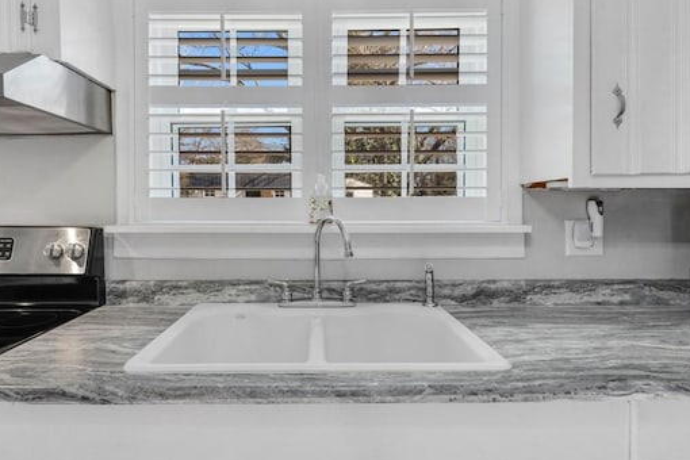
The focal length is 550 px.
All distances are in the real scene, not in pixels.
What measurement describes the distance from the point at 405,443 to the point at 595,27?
1084mm

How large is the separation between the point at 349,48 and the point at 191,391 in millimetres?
1206

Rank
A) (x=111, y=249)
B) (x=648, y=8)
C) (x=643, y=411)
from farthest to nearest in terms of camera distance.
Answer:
(x=111, y=249) > (x=648, y=8) > (x=643, y=411)

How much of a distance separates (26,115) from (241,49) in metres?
0.67

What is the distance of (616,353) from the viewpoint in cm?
117

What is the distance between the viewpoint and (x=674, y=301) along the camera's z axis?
173 cm

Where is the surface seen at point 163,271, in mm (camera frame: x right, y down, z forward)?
(-566, 128, 1683)

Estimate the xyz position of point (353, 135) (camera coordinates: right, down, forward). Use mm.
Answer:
(27, -298, 1756)

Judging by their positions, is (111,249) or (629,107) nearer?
(629,107)

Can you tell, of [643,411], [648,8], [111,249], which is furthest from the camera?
[111,249]

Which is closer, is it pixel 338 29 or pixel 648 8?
pixel 648 8

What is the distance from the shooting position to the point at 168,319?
1.48m

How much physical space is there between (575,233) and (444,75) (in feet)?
2.08

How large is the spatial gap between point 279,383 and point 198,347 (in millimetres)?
560

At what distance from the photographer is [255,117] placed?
5.70 ft

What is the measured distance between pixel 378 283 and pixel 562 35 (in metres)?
0.84

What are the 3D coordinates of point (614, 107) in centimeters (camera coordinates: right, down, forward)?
(66, -30, 139)

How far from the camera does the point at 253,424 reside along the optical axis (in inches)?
39.4

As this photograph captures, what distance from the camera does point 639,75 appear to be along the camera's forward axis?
4.57ft

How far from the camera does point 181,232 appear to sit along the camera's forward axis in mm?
1633

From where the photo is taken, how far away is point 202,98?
173 centimetres

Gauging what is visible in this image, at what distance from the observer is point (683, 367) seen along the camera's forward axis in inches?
42.9

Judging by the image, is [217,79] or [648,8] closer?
[648,8]
